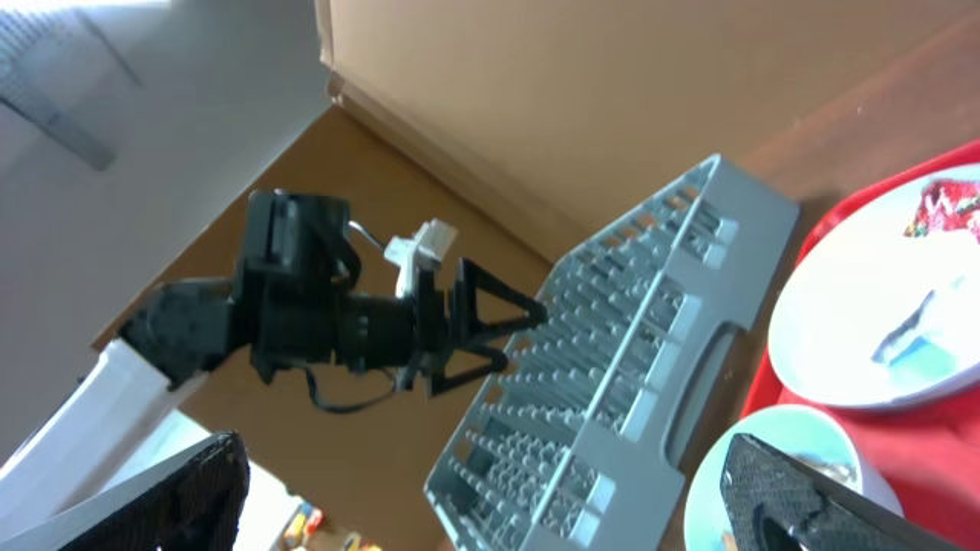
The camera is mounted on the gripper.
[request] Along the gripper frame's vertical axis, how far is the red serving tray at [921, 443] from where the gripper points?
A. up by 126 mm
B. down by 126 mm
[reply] B.
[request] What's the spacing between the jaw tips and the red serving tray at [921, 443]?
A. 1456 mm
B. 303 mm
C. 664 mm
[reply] B.
